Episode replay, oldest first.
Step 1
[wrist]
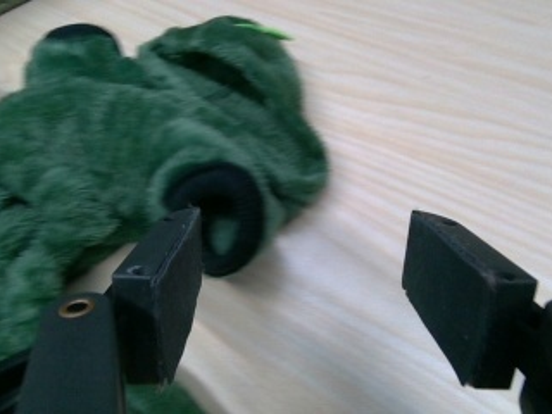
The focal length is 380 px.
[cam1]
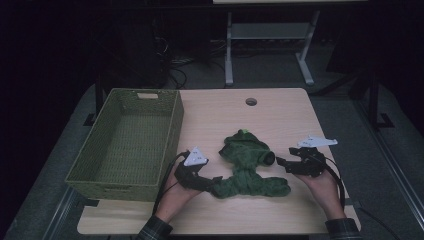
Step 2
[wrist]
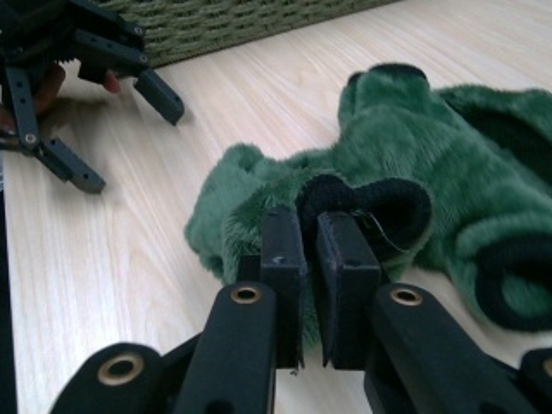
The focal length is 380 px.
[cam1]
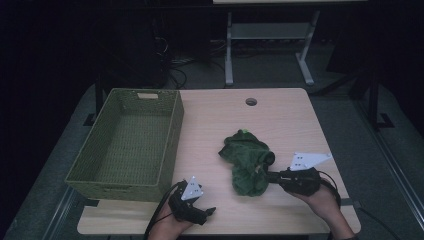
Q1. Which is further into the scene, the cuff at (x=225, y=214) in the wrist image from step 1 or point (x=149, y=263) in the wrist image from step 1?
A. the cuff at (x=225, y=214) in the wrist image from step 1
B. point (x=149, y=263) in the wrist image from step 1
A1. A

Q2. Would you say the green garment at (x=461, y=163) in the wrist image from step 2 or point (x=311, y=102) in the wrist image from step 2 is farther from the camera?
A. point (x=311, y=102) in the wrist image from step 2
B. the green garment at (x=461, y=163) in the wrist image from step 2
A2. A

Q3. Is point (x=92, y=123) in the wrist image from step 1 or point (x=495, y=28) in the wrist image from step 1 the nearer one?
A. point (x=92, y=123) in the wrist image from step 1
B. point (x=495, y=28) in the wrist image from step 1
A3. A

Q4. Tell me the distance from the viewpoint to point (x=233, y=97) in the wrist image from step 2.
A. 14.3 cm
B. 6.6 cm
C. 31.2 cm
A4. C

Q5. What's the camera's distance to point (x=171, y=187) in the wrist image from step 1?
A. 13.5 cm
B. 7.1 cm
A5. A

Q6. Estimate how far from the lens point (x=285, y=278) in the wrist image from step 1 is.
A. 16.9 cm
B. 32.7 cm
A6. A

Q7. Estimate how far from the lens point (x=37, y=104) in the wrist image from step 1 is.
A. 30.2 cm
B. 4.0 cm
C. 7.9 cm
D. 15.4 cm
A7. D

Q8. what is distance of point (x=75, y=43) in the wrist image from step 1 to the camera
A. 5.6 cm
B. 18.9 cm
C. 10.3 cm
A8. B

